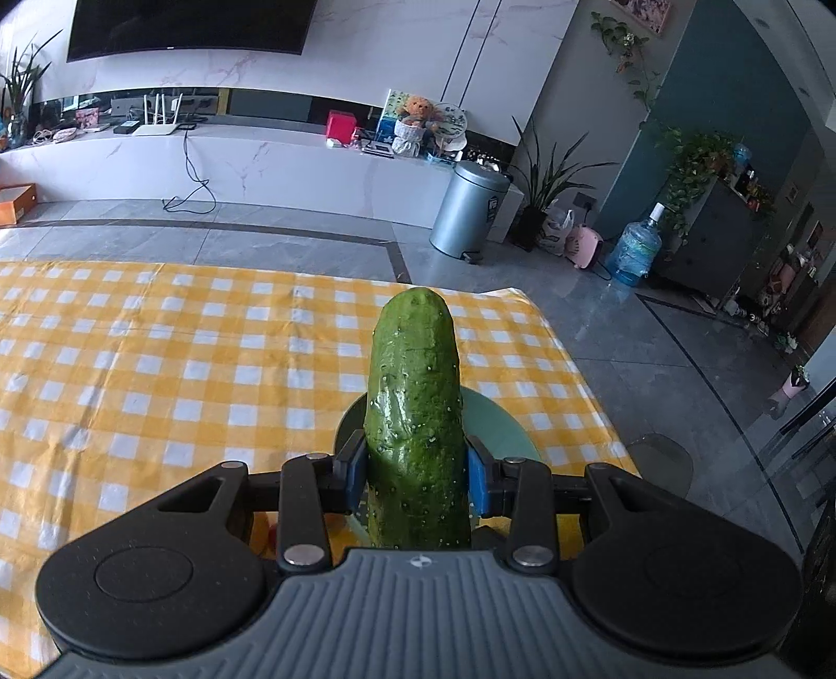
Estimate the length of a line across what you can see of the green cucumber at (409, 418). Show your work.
Physical span ≈ 3.3 cm
Edges: (365, 420), (461, 417)
Span in pixels = √((461 - 365)² + (420 - 417)²) = 96 px
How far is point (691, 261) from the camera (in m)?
2.285
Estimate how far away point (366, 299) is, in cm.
58.0
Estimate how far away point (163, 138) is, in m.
1.180
